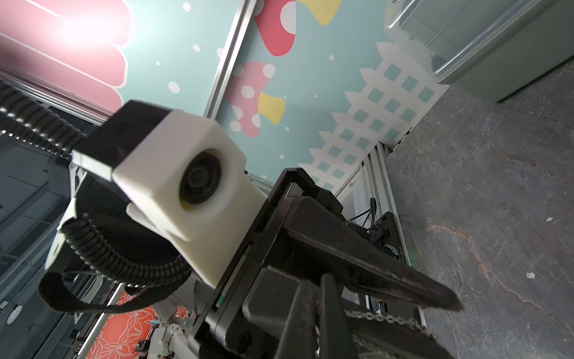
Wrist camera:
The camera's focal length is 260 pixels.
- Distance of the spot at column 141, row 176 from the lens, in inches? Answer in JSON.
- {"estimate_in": 3.8}
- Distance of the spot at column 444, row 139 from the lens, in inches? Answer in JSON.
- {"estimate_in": 17.4}
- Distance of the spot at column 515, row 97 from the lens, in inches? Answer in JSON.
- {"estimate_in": 13.1}
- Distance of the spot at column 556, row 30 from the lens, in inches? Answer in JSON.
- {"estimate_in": 9.8}
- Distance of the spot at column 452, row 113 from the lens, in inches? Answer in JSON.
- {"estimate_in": 17.5}
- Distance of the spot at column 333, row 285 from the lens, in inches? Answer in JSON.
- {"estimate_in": 3.6}
